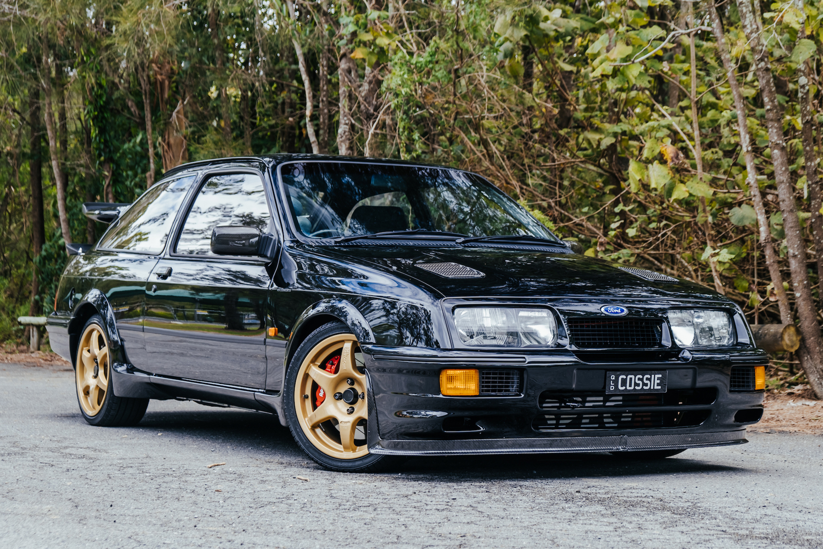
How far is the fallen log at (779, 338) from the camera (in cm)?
772.7
